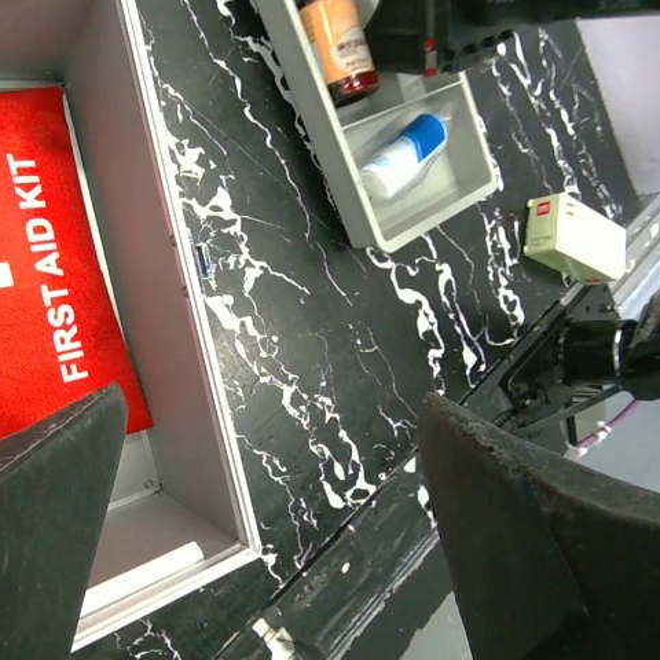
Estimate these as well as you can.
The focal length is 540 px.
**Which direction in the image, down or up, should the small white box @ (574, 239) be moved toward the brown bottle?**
Up

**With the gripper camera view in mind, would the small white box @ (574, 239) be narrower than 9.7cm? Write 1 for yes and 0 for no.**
1

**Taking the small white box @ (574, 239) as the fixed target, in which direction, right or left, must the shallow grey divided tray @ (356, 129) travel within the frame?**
Right

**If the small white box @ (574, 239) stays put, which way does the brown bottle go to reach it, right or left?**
Right

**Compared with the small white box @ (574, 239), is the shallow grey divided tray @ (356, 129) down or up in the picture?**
Up

